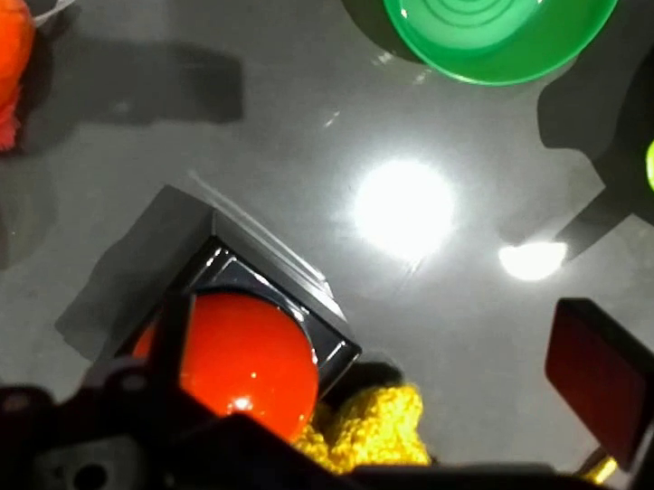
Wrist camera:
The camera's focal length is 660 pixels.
Q: What's the straight distance from the point located at (x=571, y=35) over to the point at (x=582, y=90) (centimetres)? Tell me briefly.
A: 5.3 cm
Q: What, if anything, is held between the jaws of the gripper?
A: Nothing appears to be held.
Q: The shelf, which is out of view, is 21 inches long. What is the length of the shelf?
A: The shelf is 21 inches long.
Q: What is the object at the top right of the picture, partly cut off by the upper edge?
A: It is a round green dish that resembles a bowl or a plate.
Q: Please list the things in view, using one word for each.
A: Dish, dome, base, gripper, table, yarn
